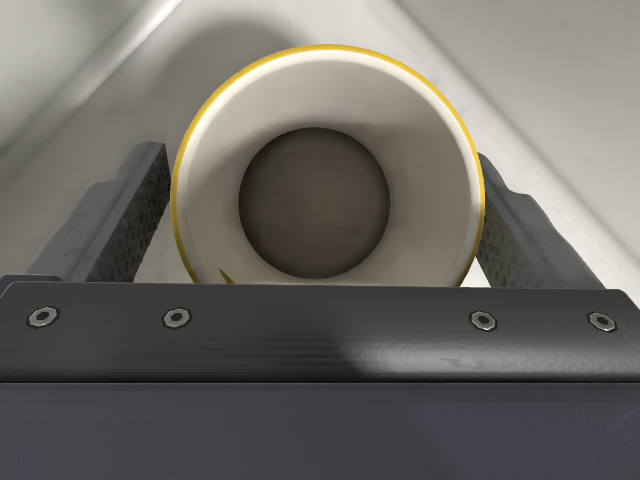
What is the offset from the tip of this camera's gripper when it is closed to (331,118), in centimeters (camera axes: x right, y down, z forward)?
(0.7, -2.3, 1.3)

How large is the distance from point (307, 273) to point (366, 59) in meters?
0.11

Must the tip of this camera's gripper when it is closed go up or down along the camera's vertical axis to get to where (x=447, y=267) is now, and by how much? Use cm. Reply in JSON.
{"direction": "down", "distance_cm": 3.2}

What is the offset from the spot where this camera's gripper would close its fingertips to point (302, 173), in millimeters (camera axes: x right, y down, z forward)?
(-5, -5, 36)

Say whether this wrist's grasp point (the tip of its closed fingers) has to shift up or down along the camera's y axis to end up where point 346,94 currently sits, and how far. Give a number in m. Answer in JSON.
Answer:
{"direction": "up", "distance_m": 0.020}

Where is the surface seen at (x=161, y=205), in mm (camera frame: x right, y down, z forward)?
(-54, -12, 150)

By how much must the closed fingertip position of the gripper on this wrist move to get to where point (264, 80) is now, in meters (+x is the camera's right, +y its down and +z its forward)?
(-0.012, -0.015, -0.050)

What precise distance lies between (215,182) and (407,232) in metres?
0.07

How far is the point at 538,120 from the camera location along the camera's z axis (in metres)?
0.18

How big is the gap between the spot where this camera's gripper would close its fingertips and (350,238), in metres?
0.05

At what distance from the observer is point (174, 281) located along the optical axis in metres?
0.20

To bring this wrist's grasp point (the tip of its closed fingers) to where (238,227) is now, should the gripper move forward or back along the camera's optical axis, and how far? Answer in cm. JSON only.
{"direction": "forward", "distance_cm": 2.5}

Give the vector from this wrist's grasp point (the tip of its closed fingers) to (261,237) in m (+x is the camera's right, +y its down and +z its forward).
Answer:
(-0.024, 0.024, 0.037)

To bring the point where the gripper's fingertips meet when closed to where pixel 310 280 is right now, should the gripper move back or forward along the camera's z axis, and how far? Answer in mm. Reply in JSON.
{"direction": "forward", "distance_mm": 36}

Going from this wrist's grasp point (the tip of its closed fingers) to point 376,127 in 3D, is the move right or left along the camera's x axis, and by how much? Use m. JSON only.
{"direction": "right", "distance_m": 0.023}

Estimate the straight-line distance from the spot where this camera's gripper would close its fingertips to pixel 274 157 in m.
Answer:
0.04

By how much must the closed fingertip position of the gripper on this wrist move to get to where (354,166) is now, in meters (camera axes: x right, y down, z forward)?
(0.018, -0.008, 0.037)

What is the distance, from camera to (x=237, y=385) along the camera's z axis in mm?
62

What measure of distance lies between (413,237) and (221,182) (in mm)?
70

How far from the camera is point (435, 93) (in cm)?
11.0
